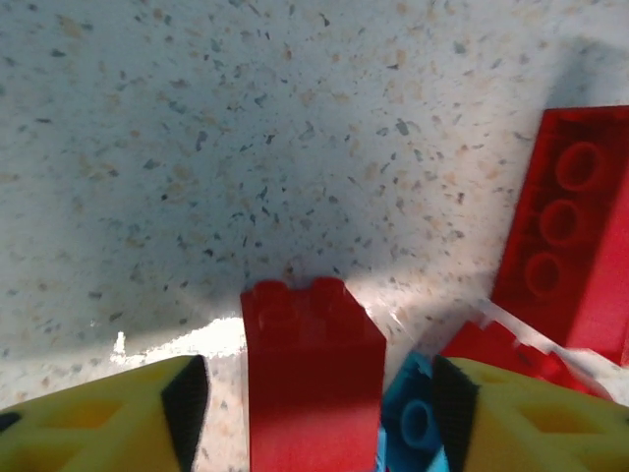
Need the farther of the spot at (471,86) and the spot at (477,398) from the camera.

The spot at (471,86).

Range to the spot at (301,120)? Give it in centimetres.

About 10.0 centimeters.

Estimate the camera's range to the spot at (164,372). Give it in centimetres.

About 7.8 centimeters.

